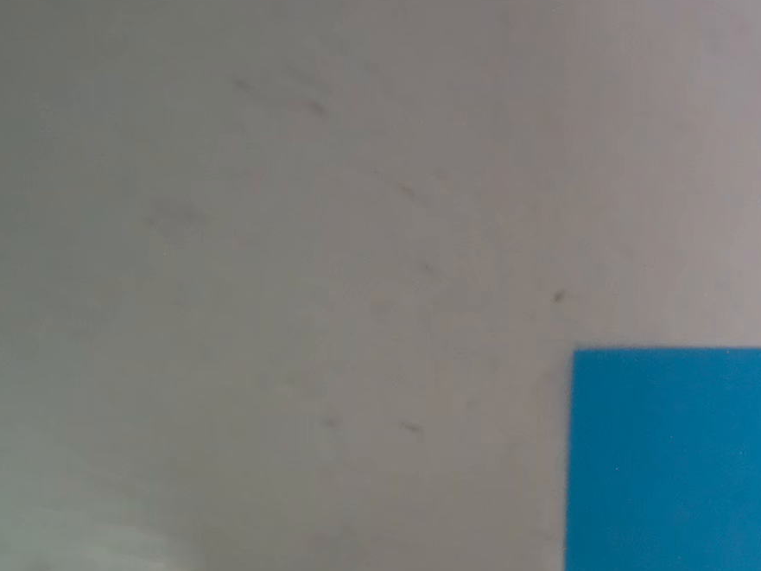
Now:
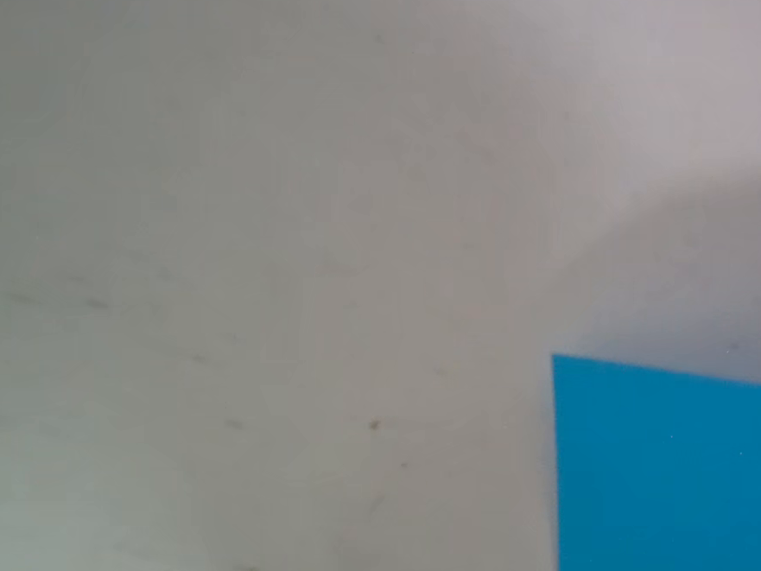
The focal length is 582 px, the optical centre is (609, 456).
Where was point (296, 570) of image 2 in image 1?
[448, 431]
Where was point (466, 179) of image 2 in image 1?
[677, 61]
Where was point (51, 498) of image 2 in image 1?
[231, 311]
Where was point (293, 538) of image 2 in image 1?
[451, 397]
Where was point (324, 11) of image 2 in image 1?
out of view
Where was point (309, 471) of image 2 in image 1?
[480, 330]
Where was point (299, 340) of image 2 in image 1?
[497, 193]
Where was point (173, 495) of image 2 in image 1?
[349, 331]
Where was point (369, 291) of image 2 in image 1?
[570, 156]
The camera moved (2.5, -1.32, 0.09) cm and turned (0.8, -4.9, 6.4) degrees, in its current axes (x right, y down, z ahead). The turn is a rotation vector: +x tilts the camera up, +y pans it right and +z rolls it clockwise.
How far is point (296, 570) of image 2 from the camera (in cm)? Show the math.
Same point in image 1: (448, 431)
Lens distortion: small
Without the rotation = (448, 431) rotated by (-0.8, 4.9, -6.4) degrees = (499, 455)
Disparity in x = 499 - 296 = 203 px
Pixels from centre = 499 - 609 = -110 px
Depth = (focal length * move right - pixels from centre * move ahead) / disparity = (582 * 2.5 - (-110) * 0.09) / 203 = (1455 - (-9.9)) / 203 = 1464.9 / 203 = 7.2 cm
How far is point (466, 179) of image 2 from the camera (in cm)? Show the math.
Same point in image 1: (677, 61)
Lens distortion: small, but non-square pixels can throw off triangulation
Depth by eye ≈ 6.6 cm
